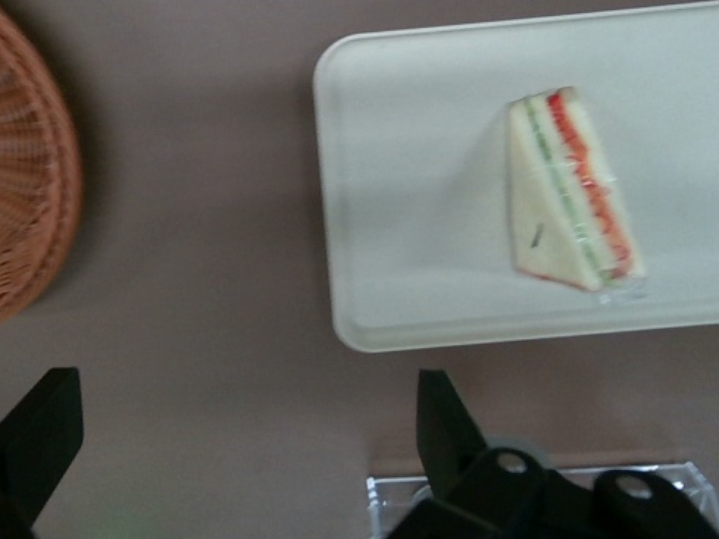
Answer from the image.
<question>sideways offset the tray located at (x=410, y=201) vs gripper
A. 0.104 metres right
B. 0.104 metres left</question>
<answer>A. 0.104 metres right</answer>
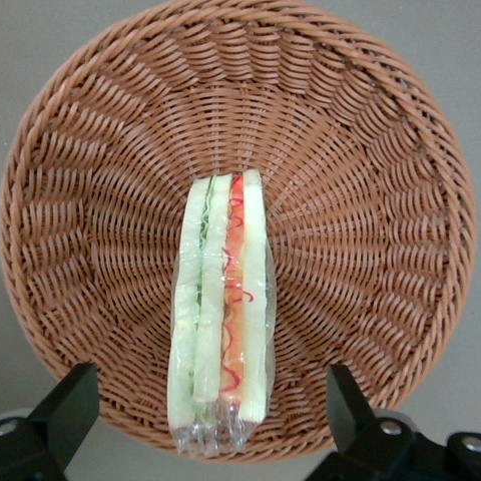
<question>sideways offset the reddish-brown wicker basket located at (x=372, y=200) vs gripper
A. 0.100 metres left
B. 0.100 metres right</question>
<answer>B. 0.100 metres right</answer>
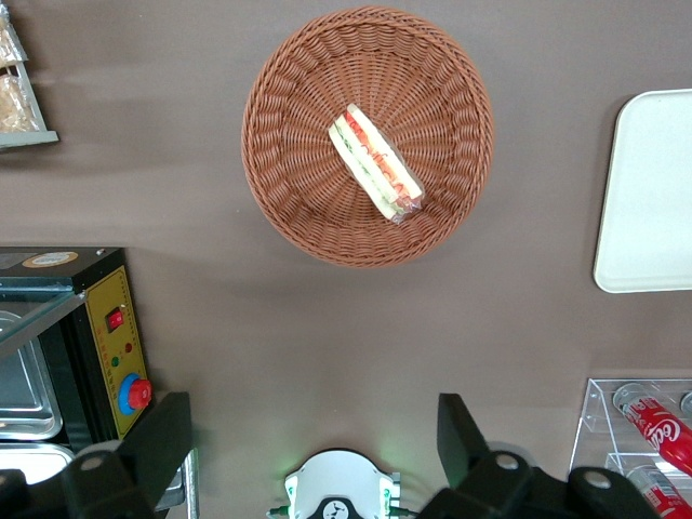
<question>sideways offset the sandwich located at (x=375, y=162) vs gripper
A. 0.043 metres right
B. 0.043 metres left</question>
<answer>A. 0.043 metres right</answer>
